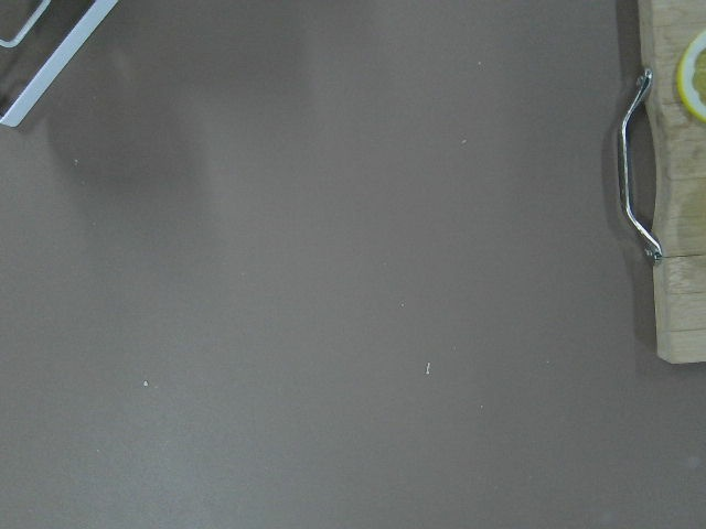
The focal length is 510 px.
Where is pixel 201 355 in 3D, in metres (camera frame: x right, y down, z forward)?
(-0.101, 0.059, 0.342)

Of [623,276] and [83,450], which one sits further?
[83,450]

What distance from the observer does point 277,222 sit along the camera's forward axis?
333mm

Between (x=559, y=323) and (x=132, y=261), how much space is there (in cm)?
28.1

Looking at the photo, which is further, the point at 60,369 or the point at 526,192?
the point at 60,369

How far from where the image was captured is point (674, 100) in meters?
0.297

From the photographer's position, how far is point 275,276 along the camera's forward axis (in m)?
0.335

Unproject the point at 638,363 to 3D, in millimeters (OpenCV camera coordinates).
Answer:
(181, 61, 326)

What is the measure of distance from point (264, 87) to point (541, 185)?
186 mm

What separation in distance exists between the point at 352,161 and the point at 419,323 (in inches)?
4.44

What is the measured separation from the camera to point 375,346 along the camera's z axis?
33.5 cm

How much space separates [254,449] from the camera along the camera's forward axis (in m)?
0.344

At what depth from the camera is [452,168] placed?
32.4 centimetres

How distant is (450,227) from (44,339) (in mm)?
282

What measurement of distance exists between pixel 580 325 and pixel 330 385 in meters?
0.165

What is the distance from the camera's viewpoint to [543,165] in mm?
320

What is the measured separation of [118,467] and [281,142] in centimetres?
24.7

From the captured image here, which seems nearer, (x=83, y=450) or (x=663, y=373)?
(x=663, y=373)

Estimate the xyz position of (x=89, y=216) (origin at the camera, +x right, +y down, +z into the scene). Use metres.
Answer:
(-0.174, -0.034, 0.339)

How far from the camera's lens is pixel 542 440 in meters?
0.333

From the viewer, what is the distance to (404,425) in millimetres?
337
